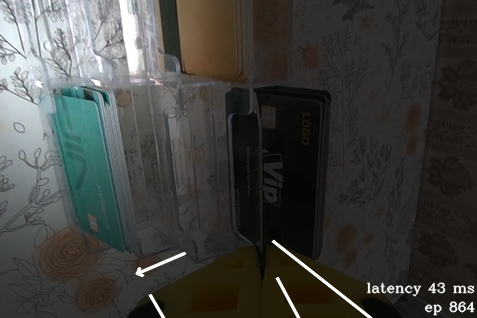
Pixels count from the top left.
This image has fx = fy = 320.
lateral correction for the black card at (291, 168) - right: 0.016 metres
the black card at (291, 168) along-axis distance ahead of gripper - 0.066 metres
